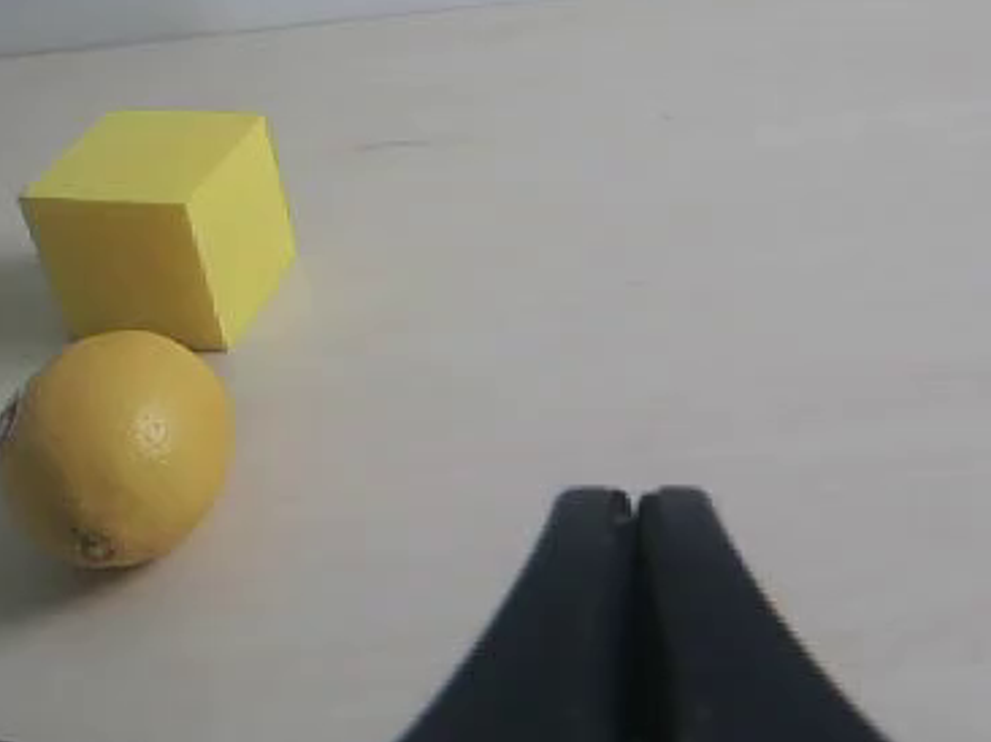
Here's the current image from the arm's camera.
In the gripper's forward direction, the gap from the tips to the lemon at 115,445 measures 19.7 centimeters.
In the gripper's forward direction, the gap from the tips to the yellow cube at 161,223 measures 29.7 centimeters.
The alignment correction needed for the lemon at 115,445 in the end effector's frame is 12.7 centimeters left and 9.8 centimeters down.
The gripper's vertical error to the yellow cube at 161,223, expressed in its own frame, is 7.7 centimeters down.
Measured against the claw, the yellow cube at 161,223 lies left.
